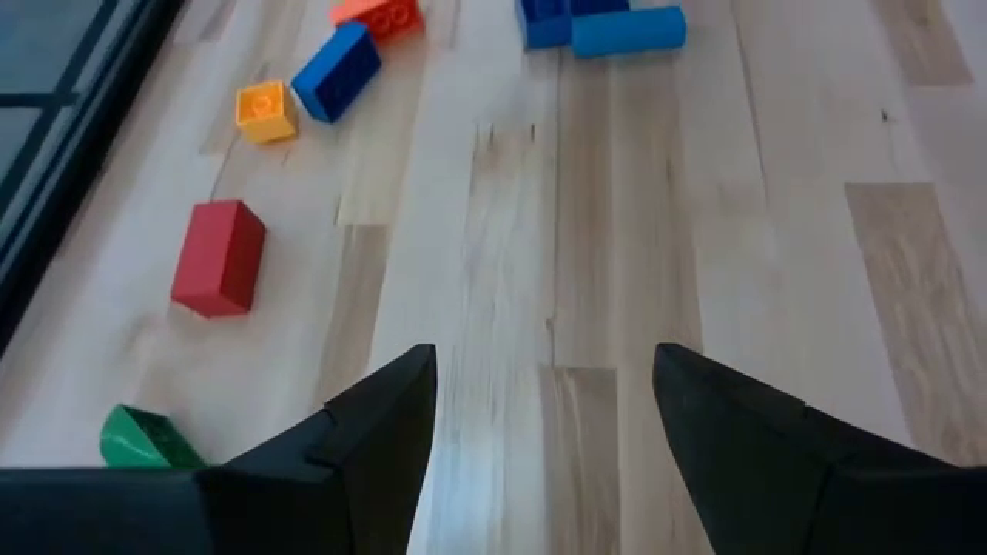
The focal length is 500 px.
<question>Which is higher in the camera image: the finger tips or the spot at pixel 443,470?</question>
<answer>the finger tips</answer>
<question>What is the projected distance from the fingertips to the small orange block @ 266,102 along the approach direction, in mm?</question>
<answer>260</answer>
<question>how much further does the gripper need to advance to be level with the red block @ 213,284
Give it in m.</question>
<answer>0.153</answer>
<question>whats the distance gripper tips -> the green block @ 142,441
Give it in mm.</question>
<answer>220</answer>
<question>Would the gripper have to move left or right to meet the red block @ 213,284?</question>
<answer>left</answer>
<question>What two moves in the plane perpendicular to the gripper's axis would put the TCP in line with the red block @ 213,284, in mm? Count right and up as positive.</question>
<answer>[-163, -36]</answer>
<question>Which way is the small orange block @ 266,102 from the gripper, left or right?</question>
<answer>left</answer>
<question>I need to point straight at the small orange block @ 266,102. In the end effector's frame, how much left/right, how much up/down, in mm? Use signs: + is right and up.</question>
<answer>[-168, 55]</answer>
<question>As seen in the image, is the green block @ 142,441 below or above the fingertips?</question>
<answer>below</answer>
